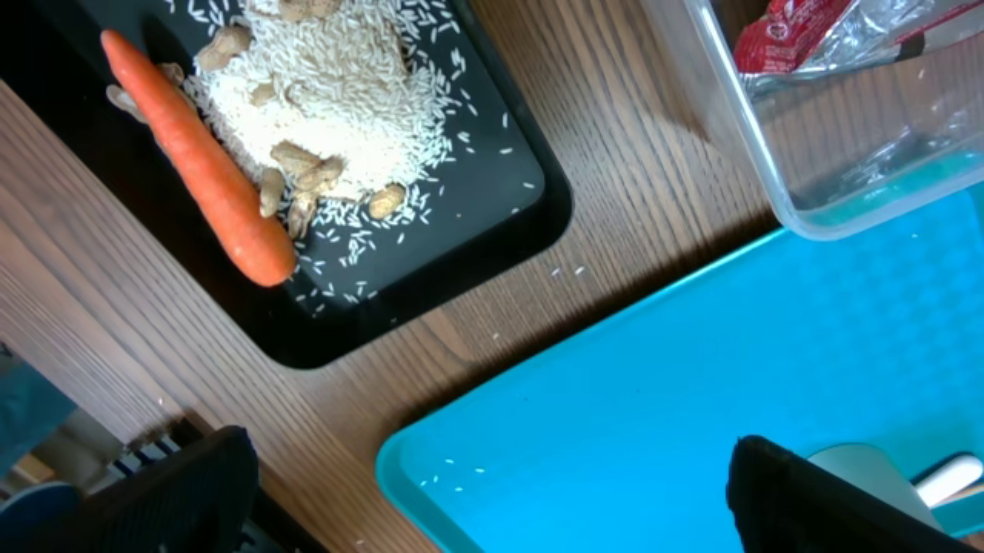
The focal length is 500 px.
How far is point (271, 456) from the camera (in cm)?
36.3
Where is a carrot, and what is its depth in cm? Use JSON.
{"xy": [200, 154], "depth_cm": 24.3}
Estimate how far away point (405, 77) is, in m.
0.24
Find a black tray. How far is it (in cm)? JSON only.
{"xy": [462, 231], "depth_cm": 28.2}
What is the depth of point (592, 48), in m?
0.24
